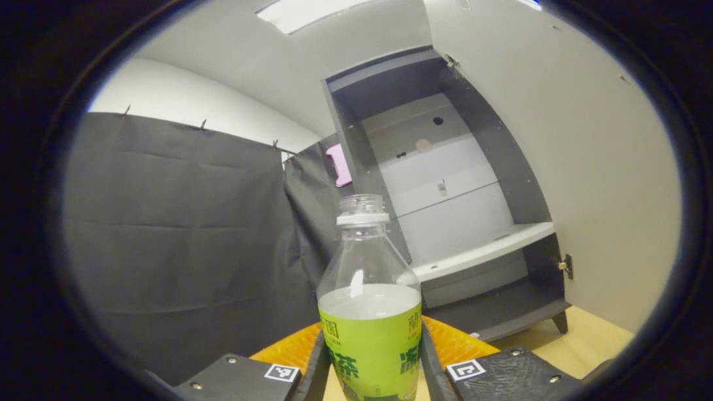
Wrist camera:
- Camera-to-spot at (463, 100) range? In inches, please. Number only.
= 21.1
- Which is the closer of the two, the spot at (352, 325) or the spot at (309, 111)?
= spot at (352, 325)
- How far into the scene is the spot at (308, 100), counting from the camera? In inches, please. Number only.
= 91.9
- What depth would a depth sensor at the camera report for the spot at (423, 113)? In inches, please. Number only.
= 28.2
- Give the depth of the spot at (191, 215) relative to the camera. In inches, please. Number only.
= 29.6
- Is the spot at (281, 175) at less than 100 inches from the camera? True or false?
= True
